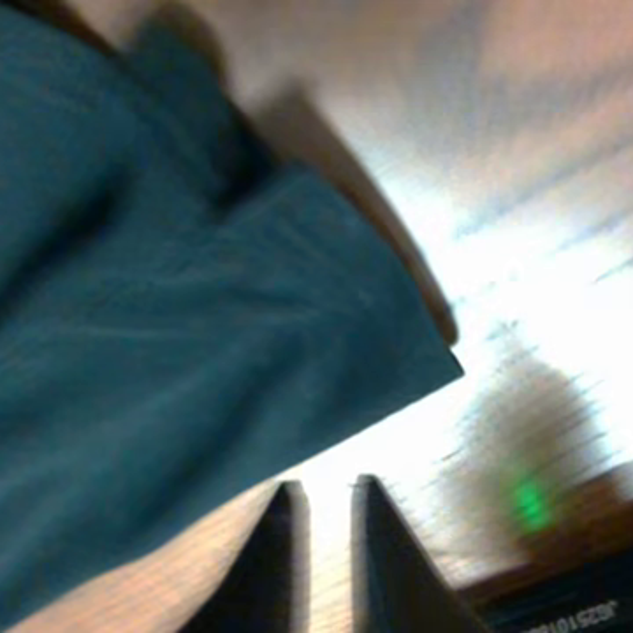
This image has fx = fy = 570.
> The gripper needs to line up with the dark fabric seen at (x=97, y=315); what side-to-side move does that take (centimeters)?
Left: 7.8 cm
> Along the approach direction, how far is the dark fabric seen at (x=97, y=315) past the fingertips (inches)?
4.1 in
